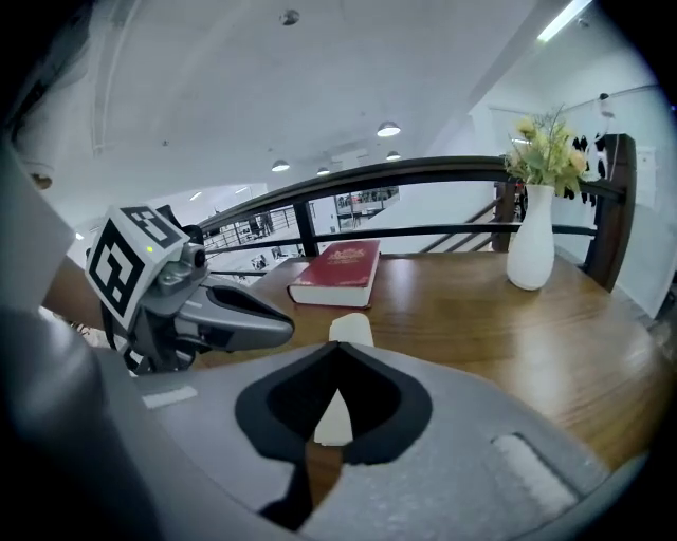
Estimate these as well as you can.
which farther the spot at x=400, y=146 vs the case at x=351, y=330 - the spot at x=400, y=146
the spot at x=400, y=146 / the case at x=351, y=330 distance - 547 cm
the spot at x=304, y=276-the spot at x=263, y=153 closer to camera - the spot at x=304, y=276
the spot at x=281, y=130 distance from lens - 311 cm
depth at the spot at x=333, y=190 - 54 cm
